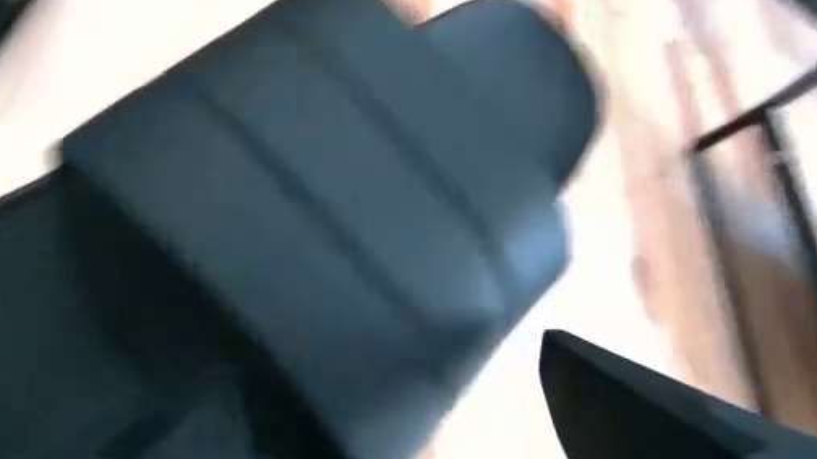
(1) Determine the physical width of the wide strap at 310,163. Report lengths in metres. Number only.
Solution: 0.081
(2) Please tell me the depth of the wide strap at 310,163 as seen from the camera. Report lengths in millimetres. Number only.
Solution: 95
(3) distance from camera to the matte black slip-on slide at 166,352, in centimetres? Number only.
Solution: 11.3
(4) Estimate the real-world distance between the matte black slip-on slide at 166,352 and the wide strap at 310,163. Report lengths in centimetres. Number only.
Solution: 5.3
